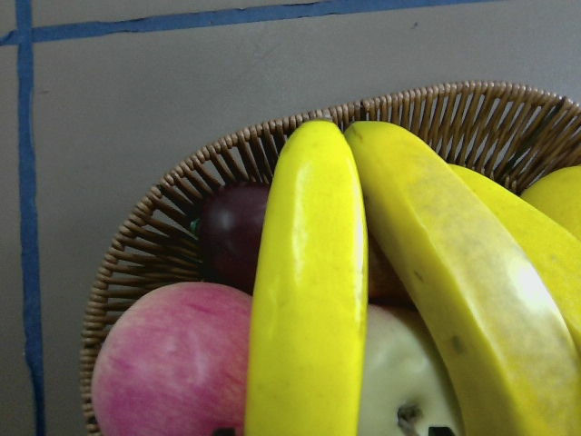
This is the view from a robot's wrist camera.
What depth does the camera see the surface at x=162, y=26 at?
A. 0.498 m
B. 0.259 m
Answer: B. 0.259 m
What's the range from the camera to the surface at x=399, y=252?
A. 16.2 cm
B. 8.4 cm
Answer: A. 16.2 cm
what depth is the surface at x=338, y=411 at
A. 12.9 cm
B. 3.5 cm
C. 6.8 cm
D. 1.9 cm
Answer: A. 12.9 cm
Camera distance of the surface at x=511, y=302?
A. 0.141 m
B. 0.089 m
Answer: A. 0.141 m
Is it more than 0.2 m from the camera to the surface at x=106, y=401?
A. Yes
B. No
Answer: B. No
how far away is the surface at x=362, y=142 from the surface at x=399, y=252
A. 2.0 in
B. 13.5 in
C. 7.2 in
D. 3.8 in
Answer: A. 2.0 in
